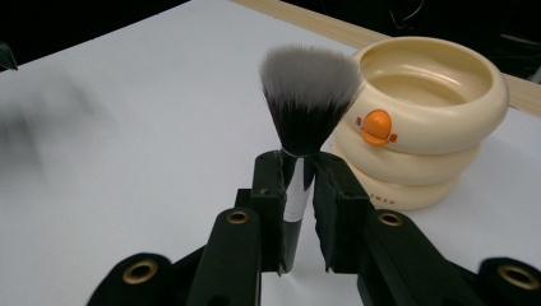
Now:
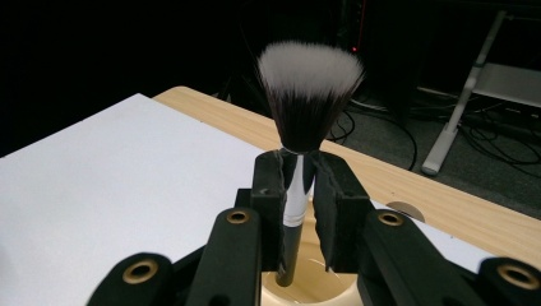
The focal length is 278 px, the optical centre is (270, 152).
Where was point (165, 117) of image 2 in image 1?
[237, 14]
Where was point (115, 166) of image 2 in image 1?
[192, 50]
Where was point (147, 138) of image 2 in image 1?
[221, 29]
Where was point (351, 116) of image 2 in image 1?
hidden
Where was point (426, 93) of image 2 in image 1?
[511, 41]
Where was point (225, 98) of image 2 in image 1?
hidden
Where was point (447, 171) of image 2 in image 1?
hidden
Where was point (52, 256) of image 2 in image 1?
[144, 113]
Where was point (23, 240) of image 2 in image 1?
[117, 100]
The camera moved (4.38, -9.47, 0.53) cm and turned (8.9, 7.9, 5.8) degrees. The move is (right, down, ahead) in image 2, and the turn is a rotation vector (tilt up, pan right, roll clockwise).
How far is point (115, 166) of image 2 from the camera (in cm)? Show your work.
Match in image 1: (192, 50)
Lens distortion: small
Without the rotation = (192, 50) rotated by (-8.9, -7.9, -5.8) degrees = (145, 103)
Parallax in y = 103 - 166 = -63 px
Pixels from centre = 103 - 152 = -49 px
Depth = (focal length * move down - pixels from centre * move ahead) / parallax = (278 * (-9.47) - (-49) * 0.53) / (-63) = (-2632.66 - (-25.97)) / (-63) = -2606.69 / (-63) = 41.4 cm
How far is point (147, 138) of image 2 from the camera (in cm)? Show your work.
Match in image 1: (221, 29)
Lens distortion: small
Without the rotation = (221, 29) rotated by (-8.9, -7.9, -5.8) degrees = (174, 82)
Parallax in y = 82 - 138 = -56 px
Pixels from centre = 82 - 152 = -70 px
Depth = (focal length * move down - pixels from centre * move ahead) / parallax = (278 * (-9.47) - (-70) * 0.53) / (-56) = (-2632.66 - (-37.1)) / (-56) = -2595.56 / (-56) = 46.3 cm
